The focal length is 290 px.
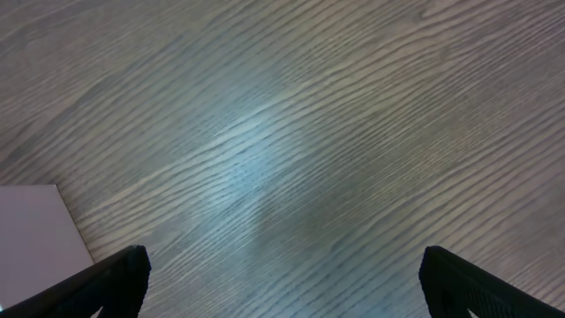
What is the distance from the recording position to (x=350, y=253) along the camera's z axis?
306 millimetres

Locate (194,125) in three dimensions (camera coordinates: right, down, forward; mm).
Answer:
(-94, -35, 317)

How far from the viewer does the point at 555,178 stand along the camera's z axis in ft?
1.030

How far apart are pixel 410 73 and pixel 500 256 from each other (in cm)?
22.2

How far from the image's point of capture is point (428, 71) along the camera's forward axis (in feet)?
1.059

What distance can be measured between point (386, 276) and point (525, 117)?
0.237m

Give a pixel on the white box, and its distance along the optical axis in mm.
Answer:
(35, 238), 252 mm

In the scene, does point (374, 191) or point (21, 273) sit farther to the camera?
point (374, 191)

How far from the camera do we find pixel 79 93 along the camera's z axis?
31.9cm

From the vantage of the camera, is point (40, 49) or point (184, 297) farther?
point (40, 49)

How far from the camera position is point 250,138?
0.316 m

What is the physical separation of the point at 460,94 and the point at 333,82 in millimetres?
145

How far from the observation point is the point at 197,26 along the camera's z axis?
32.6cm

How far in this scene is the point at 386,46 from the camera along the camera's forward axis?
325 millimetres

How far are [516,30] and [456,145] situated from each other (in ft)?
0.505

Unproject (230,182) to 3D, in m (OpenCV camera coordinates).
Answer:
(-0.053, 0.027, 0.312)

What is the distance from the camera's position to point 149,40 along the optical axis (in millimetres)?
324

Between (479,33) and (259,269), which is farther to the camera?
(479,33)
